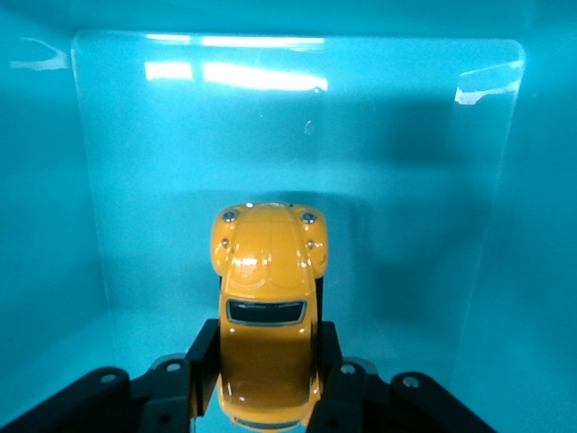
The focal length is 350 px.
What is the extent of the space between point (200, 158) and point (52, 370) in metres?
0.137

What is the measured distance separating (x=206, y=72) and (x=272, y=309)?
12.2cm

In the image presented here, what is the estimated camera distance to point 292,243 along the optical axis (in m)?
0.134

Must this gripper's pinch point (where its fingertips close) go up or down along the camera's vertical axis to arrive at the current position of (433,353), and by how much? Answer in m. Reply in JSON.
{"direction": "down", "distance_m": 0.020}

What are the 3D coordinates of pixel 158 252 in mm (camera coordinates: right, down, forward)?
(-80, 19, 209)

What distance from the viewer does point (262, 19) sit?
0.147 m

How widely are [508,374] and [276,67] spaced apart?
190 mm

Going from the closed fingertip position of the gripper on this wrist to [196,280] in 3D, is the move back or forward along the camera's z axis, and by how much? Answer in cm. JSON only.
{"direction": "forward", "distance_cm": 4.9}

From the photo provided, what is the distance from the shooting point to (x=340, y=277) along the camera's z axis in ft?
0.671

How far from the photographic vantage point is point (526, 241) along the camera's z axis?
0.527 ft

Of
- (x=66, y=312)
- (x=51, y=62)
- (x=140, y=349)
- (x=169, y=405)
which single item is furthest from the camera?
(x=140, y=349)

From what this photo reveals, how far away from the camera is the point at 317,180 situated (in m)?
0.188

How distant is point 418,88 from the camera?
6.65 inches

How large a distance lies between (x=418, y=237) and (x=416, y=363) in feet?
0.278

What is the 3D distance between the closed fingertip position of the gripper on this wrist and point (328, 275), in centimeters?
6.0

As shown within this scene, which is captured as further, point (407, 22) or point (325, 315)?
point (325, 315)

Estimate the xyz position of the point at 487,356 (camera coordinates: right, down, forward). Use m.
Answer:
(0.106, 0.074, 0.188)

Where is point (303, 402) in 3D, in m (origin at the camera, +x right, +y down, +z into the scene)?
(0.005, 0.070, 0.133)

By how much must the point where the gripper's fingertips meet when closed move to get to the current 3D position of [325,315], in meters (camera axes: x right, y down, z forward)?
(0.031, -0.004, 0.049)

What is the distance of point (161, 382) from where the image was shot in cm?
10.8

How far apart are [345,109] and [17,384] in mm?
206

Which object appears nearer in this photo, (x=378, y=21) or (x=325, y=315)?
(x=378, y=21)

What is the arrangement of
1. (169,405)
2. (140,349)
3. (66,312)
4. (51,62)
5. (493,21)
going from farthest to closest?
(140,349) > (66,312) > (51,62) > (493,21) > (169,405)

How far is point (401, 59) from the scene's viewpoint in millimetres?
166

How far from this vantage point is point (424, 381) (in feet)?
0.353

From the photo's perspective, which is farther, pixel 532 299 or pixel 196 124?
pixel 196 124

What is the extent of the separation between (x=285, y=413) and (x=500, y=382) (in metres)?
0.118
